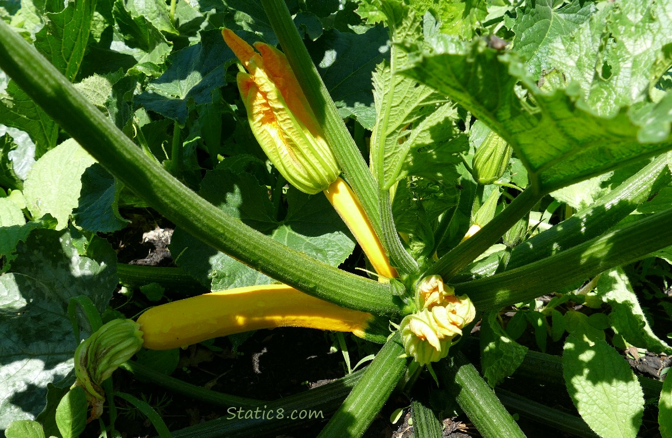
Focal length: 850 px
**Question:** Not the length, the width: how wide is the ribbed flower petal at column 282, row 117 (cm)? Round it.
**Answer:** 4

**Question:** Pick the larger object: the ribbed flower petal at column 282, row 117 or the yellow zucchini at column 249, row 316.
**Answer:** yellow zucchini

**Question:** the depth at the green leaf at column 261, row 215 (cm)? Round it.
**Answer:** 64

